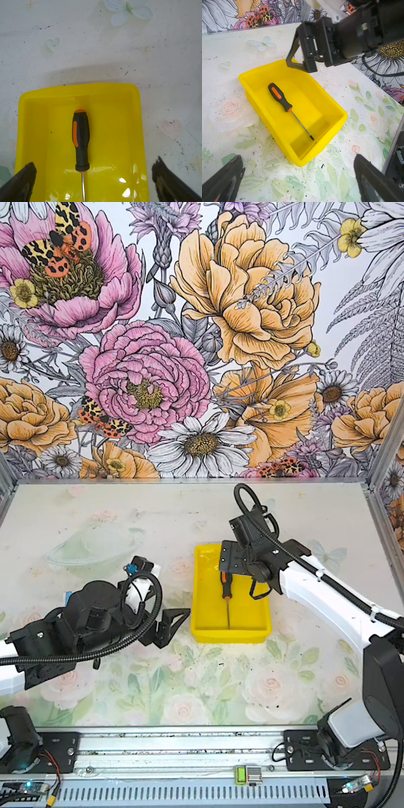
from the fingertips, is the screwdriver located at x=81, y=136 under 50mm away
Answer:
No.
